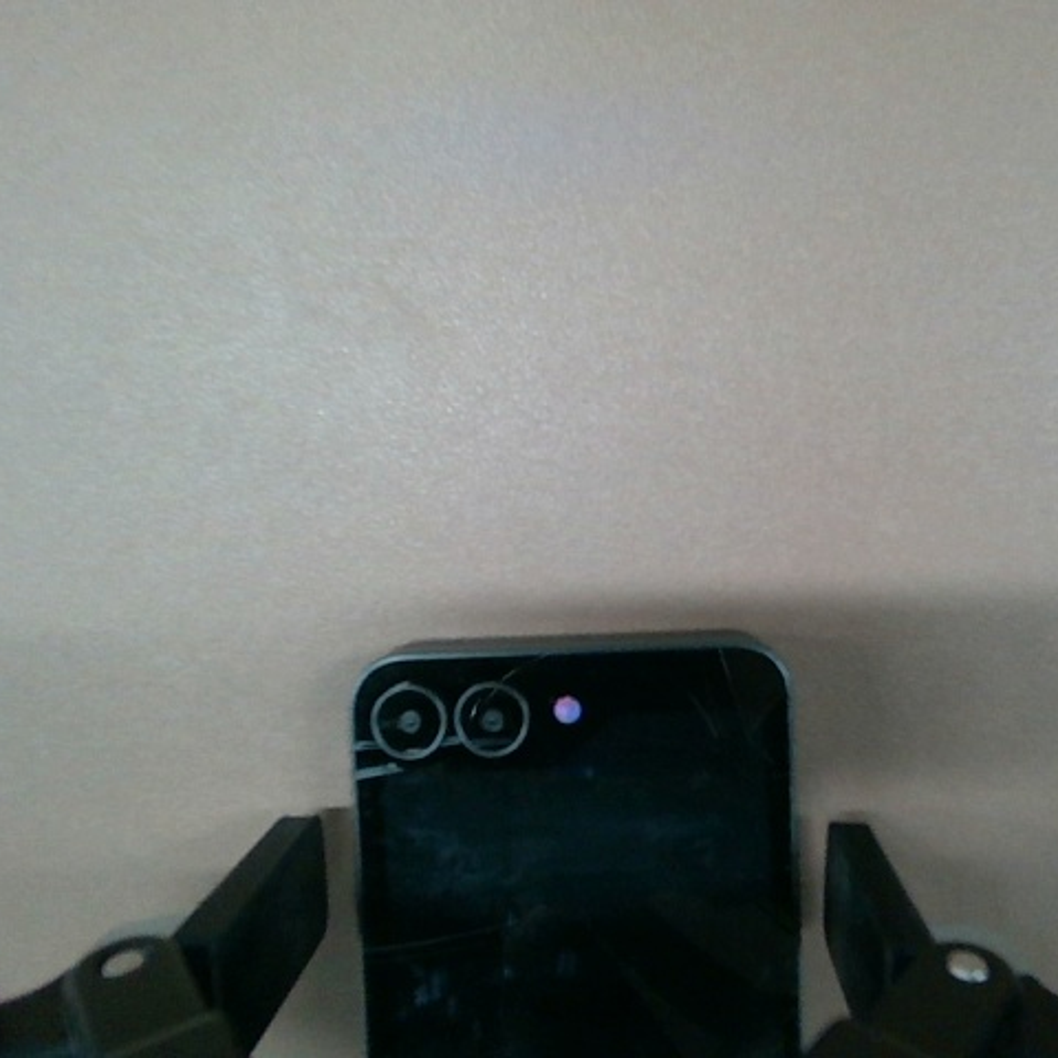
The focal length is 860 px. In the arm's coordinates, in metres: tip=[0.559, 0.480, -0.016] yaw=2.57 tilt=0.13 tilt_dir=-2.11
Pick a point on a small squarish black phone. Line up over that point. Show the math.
Small squarish black phone: at (574, 803)
Spot straight below the gripper: (584, 842)
Error right in the picture ≈ 0.000 m
Error up in the picture ≈ 0.017 m
Picture right, in the arm's axes = (cos(yaw), sin(yaw)) = (cos(2.57), sin(2.57)) = (-0.841, 0.541)
Picture up, in the arm's axes = (-sin(yaw), cos(yaw)) = (-0.541, -0.841)
Move = error right × picture right + error up × picture up = 0.000 × (-0.841, 0.541) + 0.017 × (-0.541, -0.841) = (-0.009, -0.014) m
New position = tip + move = (0.559, 0.480) + (-0.009, -0.014) = (0.550, 0.466) m
Length of the move = √((-0.009)² + (-0.014)²) = 0.017 m
Lined up already (within 0.02 m)? 0.017 < 0.02, so yes
